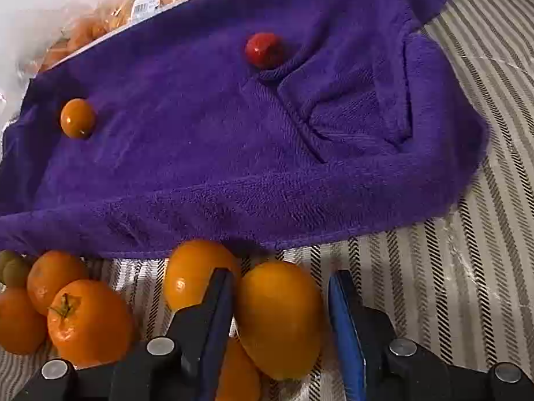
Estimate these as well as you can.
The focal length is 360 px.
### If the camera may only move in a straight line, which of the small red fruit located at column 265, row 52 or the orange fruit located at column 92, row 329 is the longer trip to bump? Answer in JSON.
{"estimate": "the small red fruit"}

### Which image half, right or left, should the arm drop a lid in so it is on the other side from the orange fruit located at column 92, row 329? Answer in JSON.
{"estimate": "right"}

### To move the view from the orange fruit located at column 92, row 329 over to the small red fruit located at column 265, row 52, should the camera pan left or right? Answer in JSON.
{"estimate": "right"}

